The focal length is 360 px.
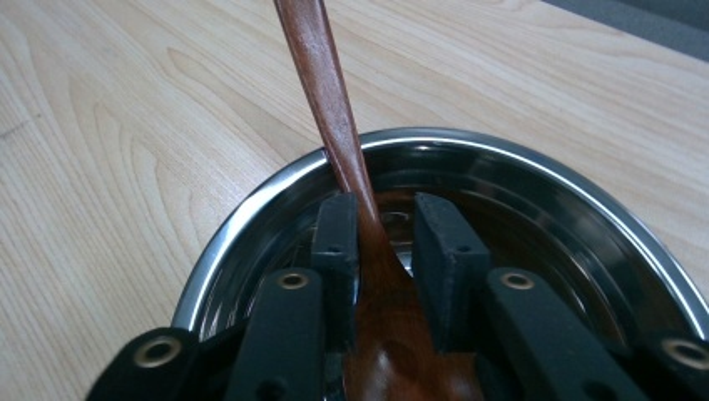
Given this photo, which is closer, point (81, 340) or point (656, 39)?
point (81, 340)

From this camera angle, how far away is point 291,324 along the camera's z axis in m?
0.059

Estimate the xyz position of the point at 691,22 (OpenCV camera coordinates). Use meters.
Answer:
(1.016, -0.536, 1.085)

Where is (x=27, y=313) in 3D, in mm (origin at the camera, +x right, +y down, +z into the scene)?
(-134, 46, 148)

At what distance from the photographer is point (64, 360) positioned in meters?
0.138

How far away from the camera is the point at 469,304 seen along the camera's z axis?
0.250ft

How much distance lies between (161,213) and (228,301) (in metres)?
0.087

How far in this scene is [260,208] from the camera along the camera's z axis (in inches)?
4.37

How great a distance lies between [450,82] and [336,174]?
13.2 cm

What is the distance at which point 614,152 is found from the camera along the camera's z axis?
173 mm

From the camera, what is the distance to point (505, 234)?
110 mm

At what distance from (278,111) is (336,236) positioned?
13.5cm

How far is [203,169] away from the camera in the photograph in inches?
7.07

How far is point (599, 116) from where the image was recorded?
7.28 inches

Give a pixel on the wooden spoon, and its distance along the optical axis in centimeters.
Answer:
[323, 92], 9.6 centimeters

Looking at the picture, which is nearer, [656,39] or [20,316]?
[20,316]

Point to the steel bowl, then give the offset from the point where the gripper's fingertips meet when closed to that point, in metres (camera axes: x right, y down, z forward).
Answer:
[517, 179], offset (0.044, -0.015, 0.004)

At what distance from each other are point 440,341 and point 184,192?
0.465 feet

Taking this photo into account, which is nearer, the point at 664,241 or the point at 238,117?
the point at 664,241
